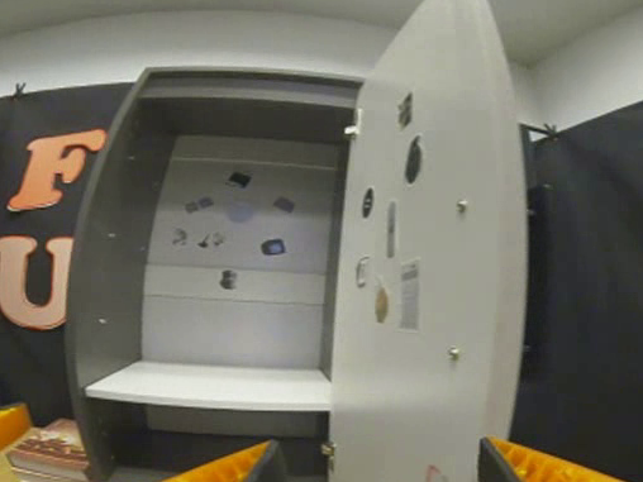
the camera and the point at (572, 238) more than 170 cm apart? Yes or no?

no

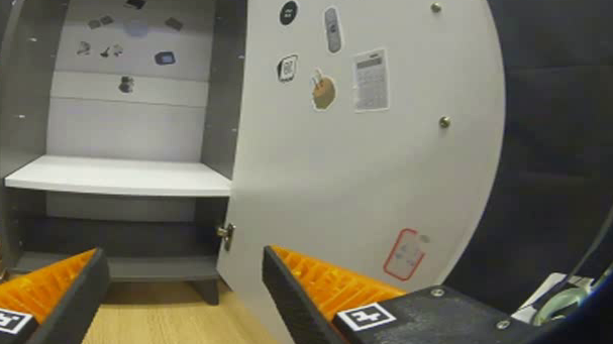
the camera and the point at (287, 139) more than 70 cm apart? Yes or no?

no

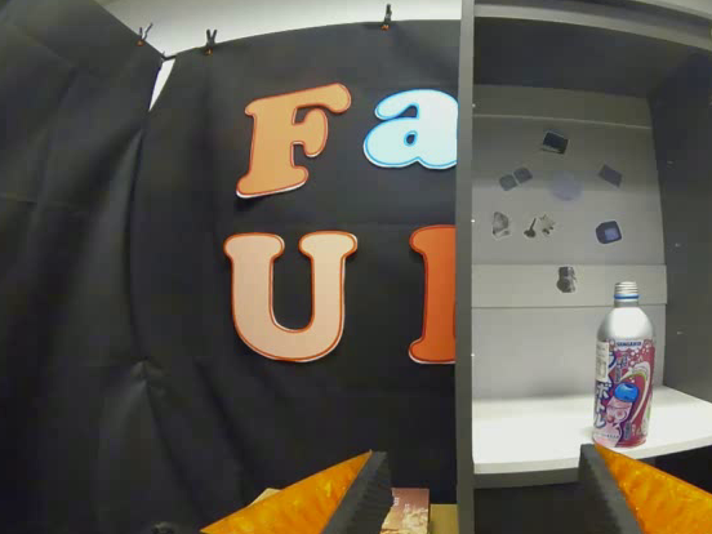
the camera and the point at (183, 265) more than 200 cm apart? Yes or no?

no

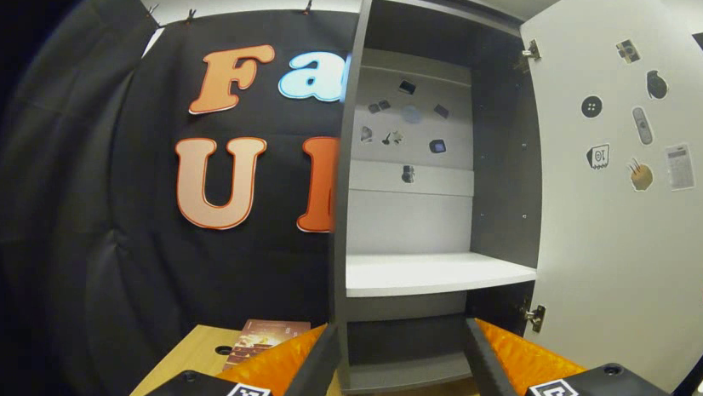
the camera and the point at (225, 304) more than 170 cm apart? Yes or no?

no

